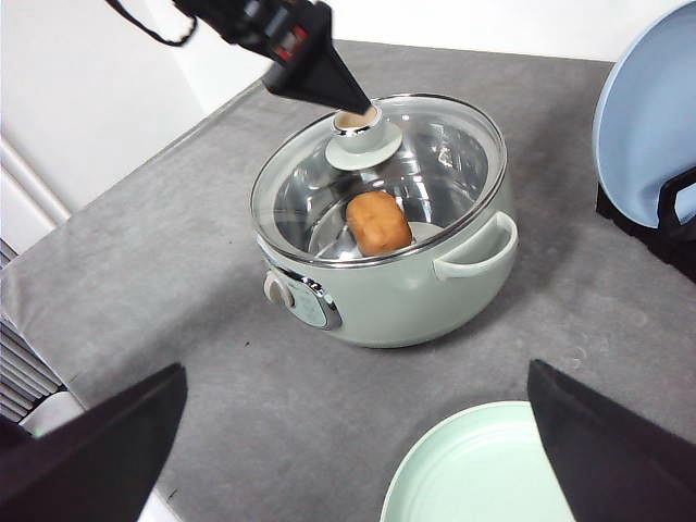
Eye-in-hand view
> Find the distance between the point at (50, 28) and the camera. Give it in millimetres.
1227 millimeters
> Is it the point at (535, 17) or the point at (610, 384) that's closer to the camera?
The point at (610, 384)
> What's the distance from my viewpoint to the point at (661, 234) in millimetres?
460 millimeters
